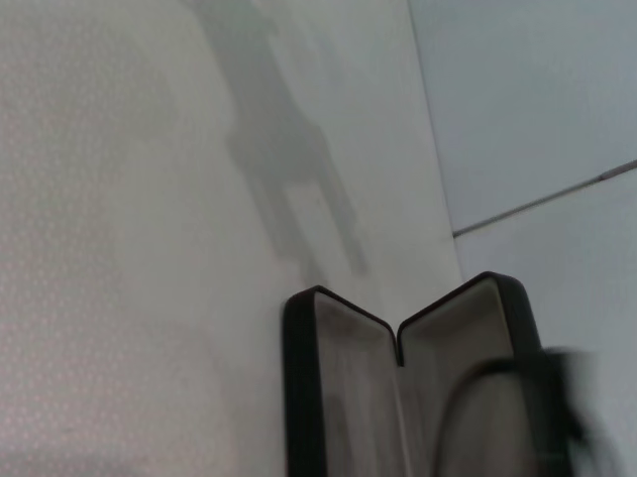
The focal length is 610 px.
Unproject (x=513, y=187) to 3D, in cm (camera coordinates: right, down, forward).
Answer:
(14.9, -3.9, 46.8)

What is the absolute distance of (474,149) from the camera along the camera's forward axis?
0.498 metres

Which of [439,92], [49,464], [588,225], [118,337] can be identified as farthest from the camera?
[439,92]

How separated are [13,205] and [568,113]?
404 mm

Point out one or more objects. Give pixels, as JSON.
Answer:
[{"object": "open black glasses case", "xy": [349, 401]}]

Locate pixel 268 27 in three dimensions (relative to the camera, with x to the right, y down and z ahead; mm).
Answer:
(-27, -114, 333)

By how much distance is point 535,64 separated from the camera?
1.592 feet

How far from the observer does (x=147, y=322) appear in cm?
19.4

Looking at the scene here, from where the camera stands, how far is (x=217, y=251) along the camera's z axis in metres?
0.233

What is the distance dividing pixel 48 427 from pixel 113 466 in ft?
0.070

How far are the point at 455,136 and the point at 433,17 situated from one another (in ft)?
0.409

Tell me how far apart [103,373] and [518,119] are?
1.306 feet

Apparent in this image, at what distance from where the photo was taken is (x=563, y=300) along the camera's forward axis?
1.406ft

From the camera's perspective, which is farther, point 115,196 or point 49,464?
point 115,196

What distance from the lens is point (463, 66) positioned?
1.728 ft

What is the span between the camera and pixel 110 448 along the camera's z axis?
0.166 m

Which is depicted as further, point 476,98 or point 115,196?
point 476,98

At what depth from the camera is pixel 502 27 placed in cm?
51.3
